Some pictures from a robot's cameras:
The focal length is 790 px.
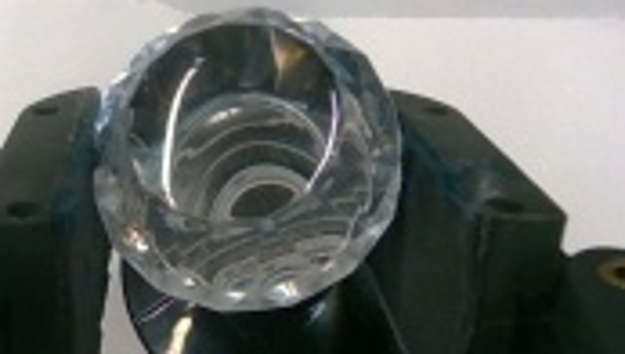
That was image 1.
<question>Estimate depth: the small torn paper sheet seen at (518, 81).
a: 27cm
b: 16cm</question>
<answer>b</answer>
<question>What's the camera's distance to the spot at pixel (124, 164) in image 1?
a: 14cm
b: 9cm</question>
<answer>b</answer>
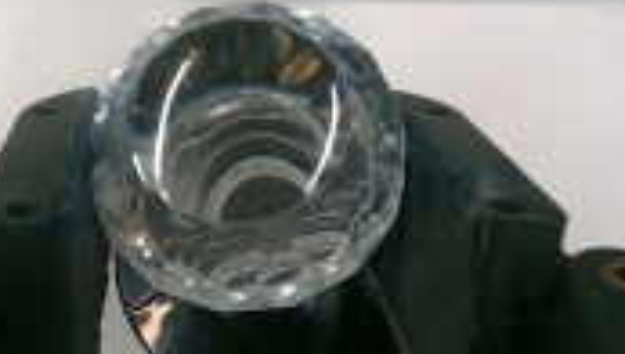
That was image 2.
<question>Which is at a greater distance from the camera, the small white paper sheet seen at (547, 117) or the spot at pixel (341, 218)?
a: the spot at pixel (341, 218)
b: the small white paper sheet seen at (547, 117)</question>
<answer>b</answer>
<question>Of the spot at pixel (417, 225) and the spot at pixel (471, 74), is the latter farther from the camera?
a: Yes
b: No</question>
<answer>a</answer>
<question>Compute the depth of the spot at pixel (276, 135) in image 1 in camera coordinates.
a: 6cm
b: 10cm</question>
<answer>b</answer>
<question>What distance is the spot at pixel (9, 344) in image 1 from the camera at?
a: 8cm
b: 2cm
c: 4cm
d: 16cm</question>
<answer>a</answer>
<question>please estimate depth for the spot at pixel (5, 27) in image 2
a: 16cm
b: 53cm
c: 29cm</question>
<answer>a</answer>
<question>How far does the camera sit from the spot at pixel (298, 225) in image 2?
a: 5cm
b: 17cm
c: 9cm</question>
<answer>c</answer>
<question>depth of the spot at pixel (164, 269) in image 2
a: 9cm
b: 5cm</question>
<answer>a</answer>
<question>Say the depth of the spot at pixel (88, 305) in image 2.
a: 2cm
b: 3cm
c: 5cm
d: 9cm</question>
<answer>d</answer>
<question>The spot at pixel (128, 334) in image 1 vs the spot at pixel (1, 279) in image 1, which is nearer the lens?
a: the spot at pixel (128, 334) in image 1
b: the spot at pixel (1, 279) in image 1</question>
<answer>b</answer>
